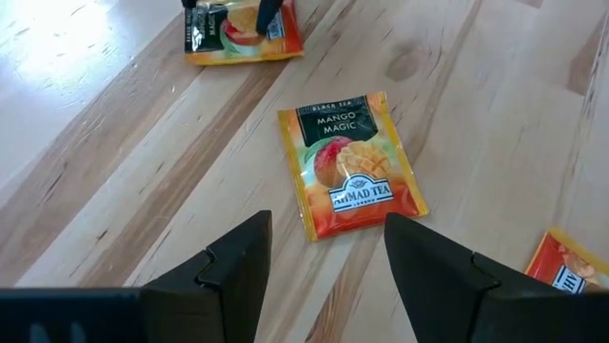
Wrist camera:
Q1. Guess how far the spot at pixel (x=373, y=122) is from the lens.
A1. 179 mm

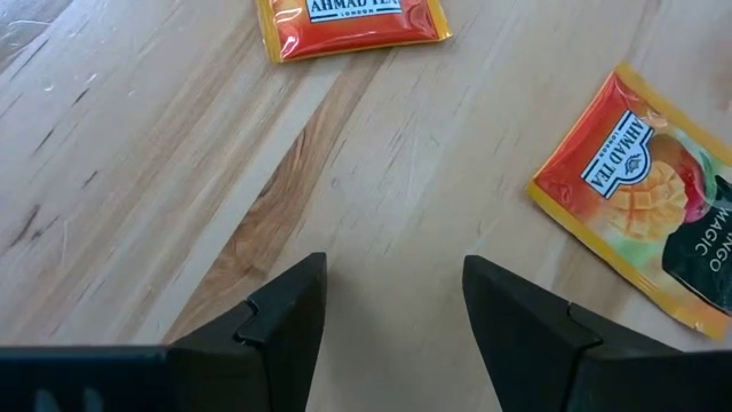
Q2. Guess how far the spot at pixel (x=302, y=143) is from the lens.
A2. 118 mm

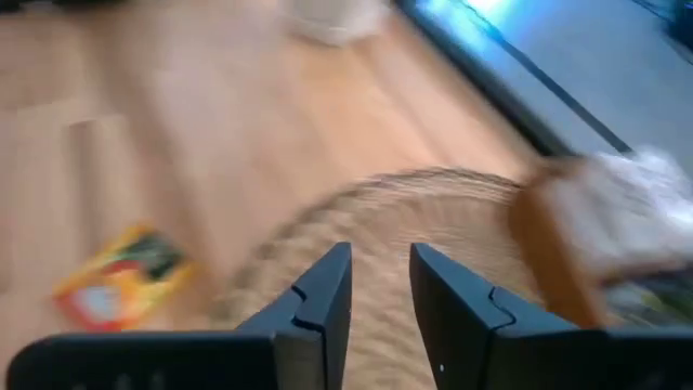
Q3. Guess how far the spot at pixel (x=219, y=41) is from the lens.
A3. 421 mm

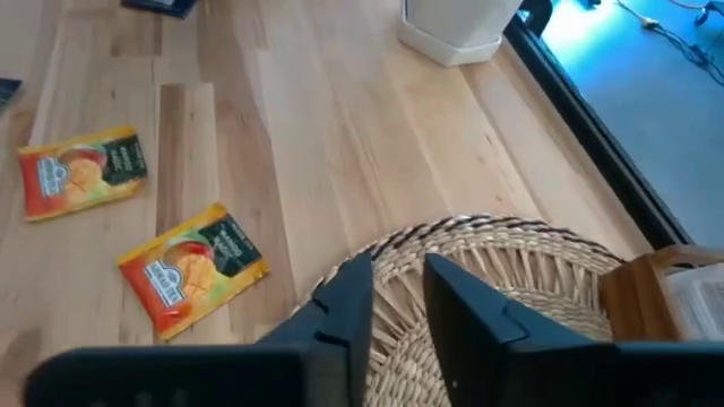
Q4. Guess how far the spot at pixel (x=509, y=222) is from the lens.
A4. 311 mm

